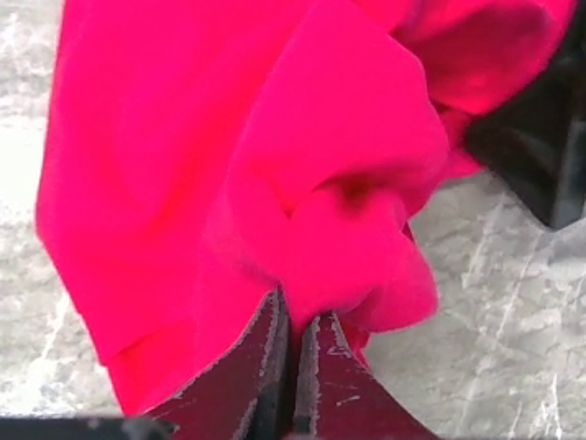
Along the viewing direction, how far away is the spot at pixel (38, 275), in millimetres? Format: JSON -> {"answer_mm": 291}
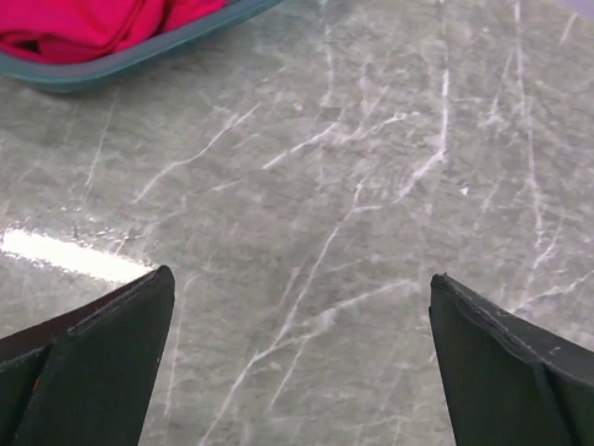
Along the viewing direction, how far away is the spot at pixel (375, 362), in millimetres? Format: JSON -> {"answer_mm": 383}
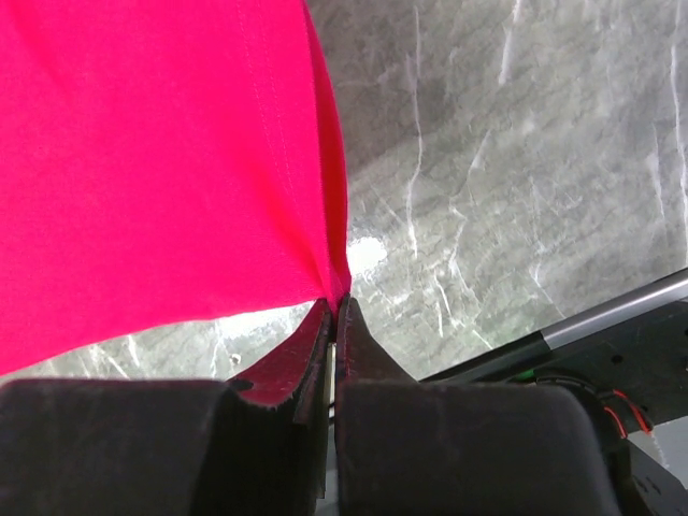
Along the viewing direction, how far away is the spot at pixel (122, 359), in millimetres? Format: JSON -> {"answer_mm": 317}
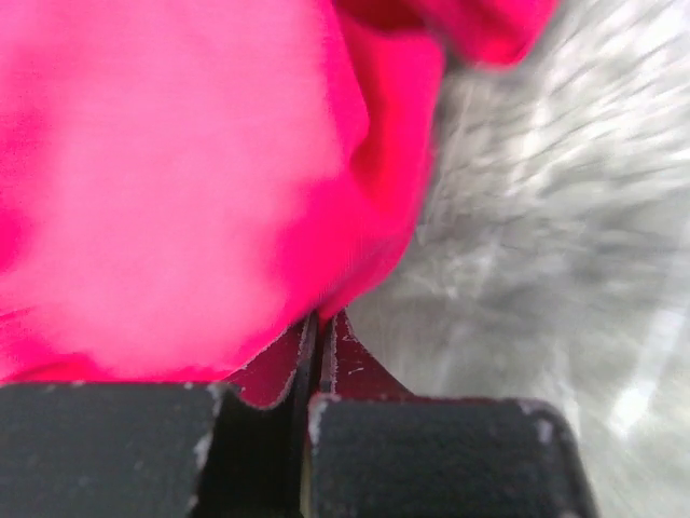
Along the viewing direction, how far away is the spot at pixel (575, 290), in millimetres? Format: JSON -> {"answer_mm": 174}
